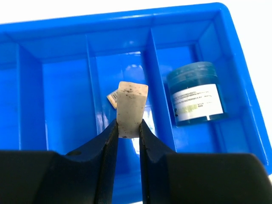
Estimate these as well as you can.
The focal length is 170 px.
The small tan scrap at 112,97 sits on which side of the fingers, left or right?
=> Left
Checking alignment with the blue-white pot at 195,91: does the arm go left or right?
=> Right
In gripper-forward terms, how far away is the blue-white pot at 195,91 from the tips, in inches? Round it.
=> 2 in
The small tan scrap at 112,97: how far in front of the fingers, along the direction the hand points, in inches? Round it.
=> 3 in
